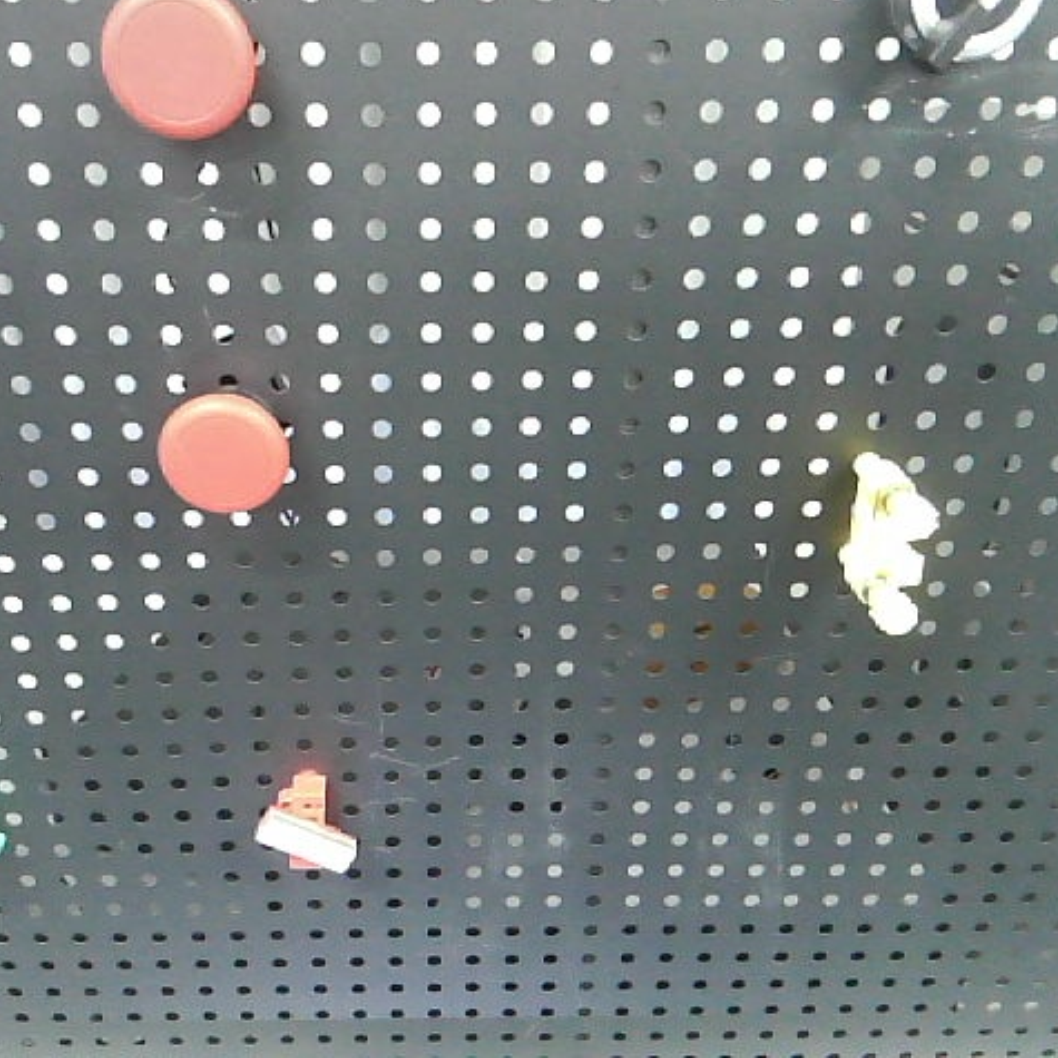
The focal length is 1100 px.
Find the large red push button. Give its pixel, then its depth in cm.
(183, 65), 28.0 cm
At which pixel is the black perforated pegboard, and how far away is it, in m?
(544, 522), 0.366 m
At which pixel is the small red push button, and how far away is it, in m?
(221, 453), 0.326 m
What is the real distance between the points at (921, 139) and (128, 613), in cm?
29.0
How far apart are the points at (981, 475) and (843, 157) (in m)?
0.12
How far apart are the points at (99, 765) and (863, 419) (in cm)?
29.5
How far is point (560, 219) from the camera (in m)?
0.32
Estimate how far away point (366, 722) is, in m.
0.40
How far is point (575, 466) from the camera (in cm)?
35.7
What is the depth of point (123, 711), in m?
0.40
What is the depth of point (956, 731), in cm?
40.7
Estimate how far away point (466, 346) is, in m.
0.34
